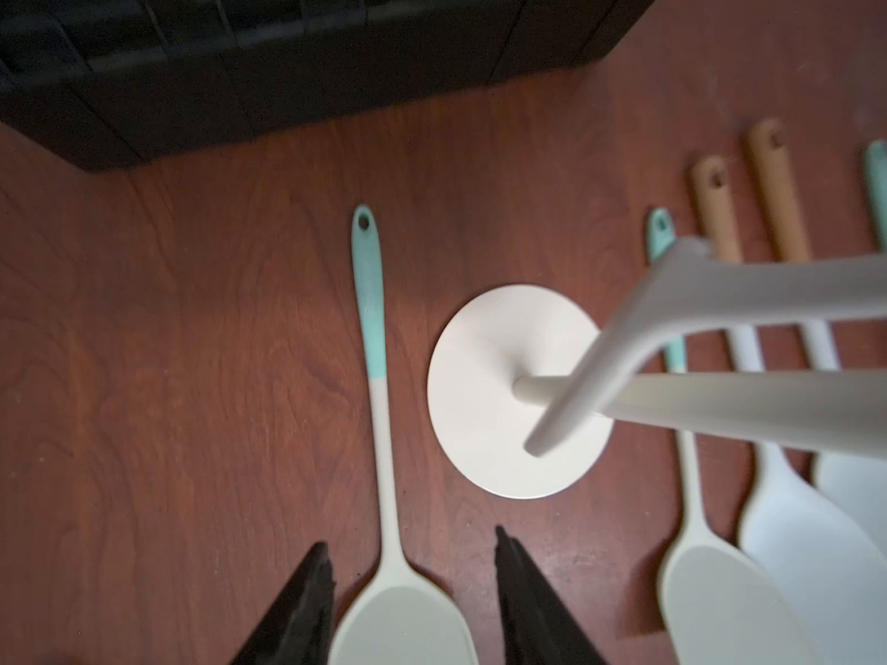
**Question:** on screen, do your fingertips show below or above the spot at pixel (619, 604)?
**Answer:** The fingertips appear above the spot at pixel (619, 604) in the image.

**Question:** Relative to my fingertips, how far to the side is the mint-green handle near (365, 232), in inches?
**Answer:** My estimate is 1.4 inches to the left.

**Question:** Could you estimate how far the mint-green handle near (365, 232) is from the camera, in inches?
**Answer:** Somewhere near 10.0 inches.

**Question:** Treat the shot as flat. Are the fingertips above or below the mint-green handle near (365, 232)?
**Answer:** In the shot, the fingertips are below the mint-green handle near (365, 232).

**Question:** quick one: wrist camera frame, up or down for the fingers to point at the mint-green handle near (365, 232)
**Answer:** It has to go up to point at the mint-green handle near (365, 232).

